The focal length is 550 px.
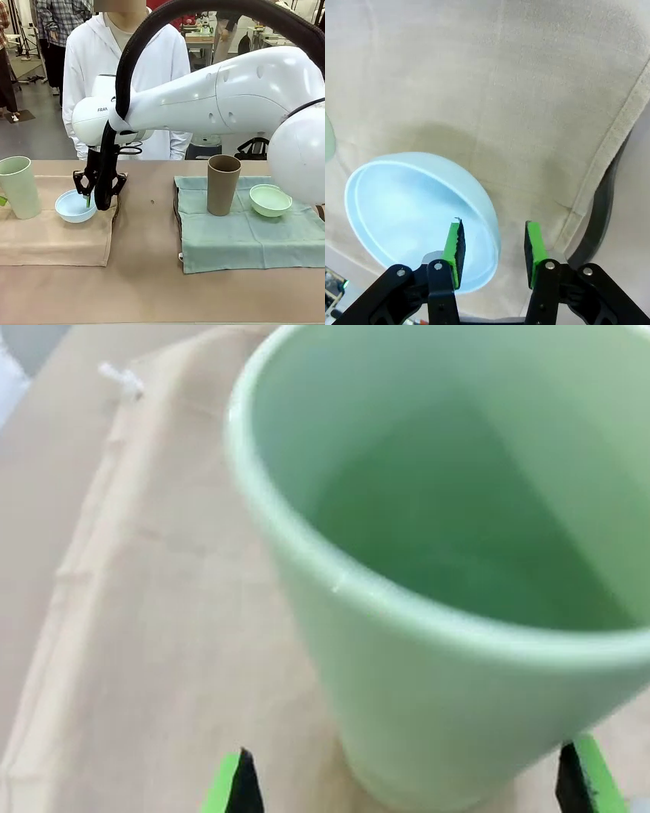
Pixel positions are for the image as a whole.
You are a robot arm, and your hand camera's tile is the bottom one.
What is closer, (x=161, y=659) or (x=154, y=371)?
(x=161, y=659)

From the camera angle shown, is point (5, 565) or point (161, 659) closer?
point (161, 659)

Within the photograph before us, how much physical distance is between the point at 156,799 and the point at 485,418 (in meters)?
0.181

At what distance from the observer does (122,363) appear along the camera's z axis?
38.5 cm

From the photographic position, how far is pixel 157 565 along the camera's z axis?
262 mm

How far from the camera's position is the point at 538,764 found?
0.197 metres

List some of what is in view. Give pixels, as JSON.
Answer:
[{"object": "tumbler", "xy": [488, 538]}]

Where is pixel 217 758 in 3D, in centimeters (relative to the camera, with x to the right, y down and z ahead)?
(-4.3, 7.4, 20.9)

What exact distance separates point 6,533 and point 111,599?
10.2 centimetres

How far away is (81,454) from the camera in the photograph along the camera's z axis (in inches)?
12.82

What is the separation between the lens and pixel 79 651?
239 mm

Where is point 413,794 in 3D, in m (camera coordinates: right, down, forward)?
(0.025, 0.066, 0.152)

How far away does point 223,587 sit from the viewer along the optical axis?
10.08 inches

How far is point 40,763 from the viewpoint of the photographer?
21.2 centimetres

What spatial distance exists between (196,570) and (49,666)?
86mm

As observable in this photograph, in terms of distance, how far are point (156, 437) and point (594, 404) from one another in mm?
261

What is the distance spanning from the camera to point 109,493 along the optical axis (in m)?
0.302

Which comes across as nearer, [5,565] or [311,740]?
[311,740]
